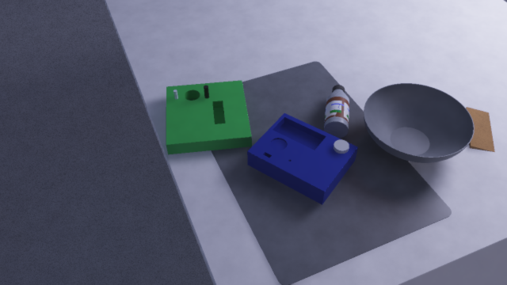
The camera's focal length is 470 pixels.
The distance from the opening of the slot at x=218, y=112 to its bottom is 20 millimeters.
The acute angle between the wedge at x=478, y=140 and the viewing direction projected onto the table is 14 degrees.
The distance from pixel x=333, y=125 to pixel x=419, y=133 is 204 millimeters.
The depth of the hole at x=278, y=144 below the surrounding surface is 4 millimeters.
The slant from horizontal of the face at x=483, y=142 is 8 degrees.
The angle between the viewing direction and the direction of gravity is 43 degrees.
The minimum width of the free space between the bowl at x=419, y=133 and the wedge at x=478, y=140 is 46 millimeters.
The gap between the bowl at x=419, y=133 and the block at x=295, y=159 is 36 millimeters.
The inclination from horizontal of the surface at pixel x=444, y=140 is 33 degrees.
